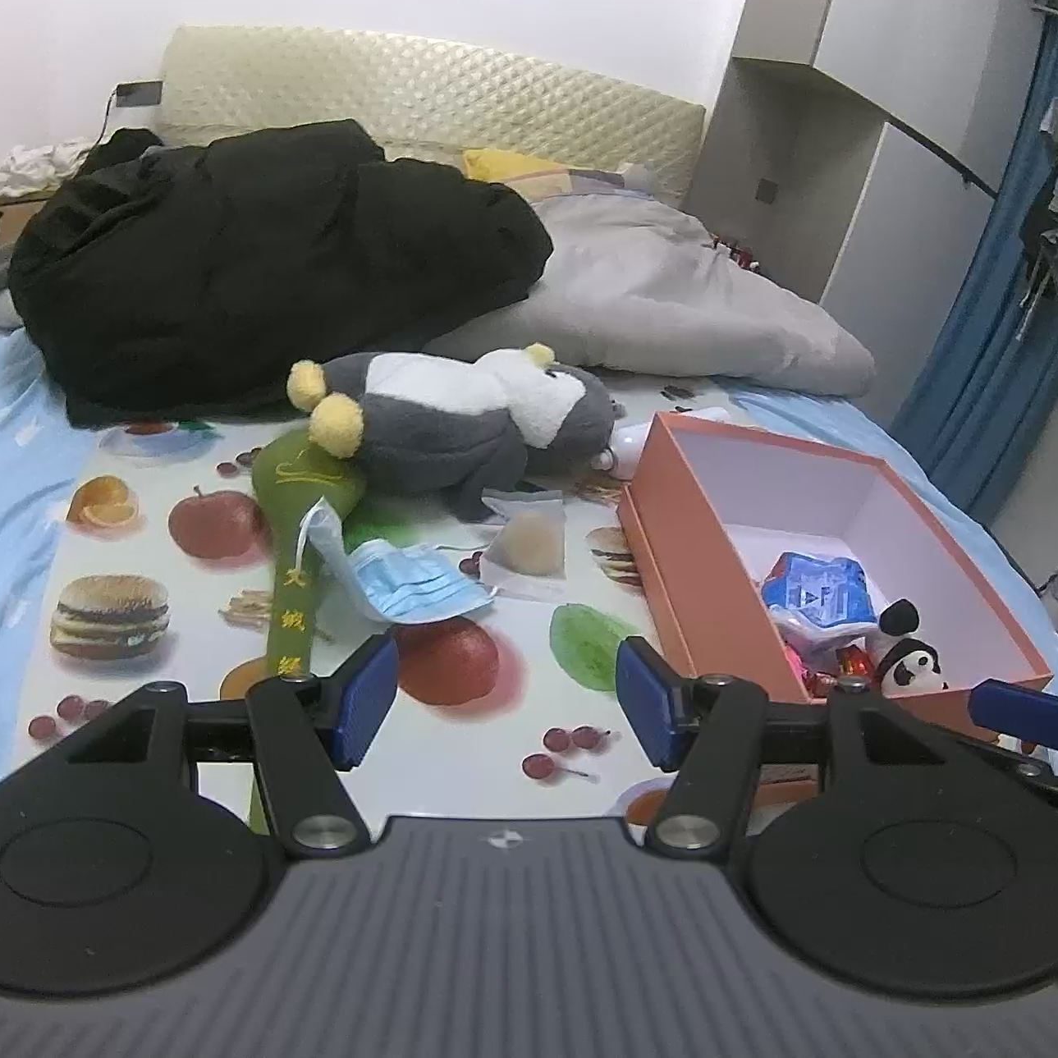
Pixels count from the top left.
**In camera terms, the target is the big fuzzy grey penguin plush seen at column 425, row 422: what left/right, up/down and forward/back move should the pleated blue face mask seen at column 407, row 585 make to get there?**
right 0.9 centimetres, up 13.2 centimetres and forward 3.8 centimetres

**Is the big fuzzy grey penguin plush thinner than 34 centimetres across? (yes/no)**
yes

